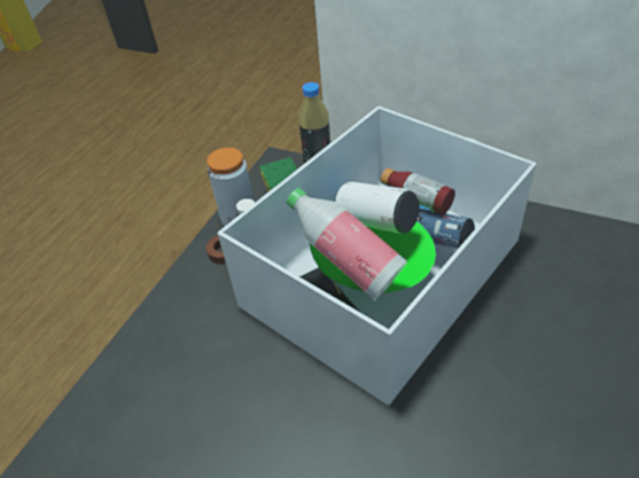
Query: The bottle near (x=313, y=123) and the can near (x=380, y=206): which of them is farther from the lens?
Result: the bottle
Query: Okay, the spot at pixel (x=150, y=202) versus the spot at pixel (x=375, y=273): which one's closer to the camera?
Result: the spot at pixel (x=375, y=273)
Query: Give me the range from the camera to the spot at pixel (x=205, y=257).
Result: approximately 40.7 in
